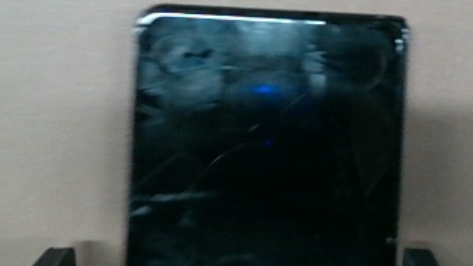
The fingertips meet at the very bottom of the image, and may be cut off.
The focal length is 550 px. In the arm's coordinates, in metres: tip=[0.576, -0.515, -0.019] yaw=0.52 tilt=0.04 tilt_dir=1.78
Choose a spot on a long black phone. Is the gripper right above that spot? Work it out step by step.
Long black phone: at (267, 175)
Where the gripper would land: (240, 261)
Offset right in the picture ≈ 0.008 m
Offset up in the picture ≈ 0.031 m
Picture right, in the arm's axes = (cos(yaw), sin(yaw)) = (cos(0.52), sin(0.52)) = (0.868, 0.497)
Picture up, in the arm's axes = (-sin(yaw), cos(yaw)) = (-0.497, 0.868)
Move = offset right · picture right + offset up · picture up = 0.008 · (0.868, 0.497) + 0.031 · (-0.497, 0.868) = (-0.008, 0.031) m
Goal = tip + move = (0.576, -0.515) + (-0.008, 0.031) = (0.568, -0.484) m
Distance to move = √((-0.008)² + 0.031²) = 0.032 m
Lined up (within 0.02 m)? 0.032 ≥ 0.02, so no
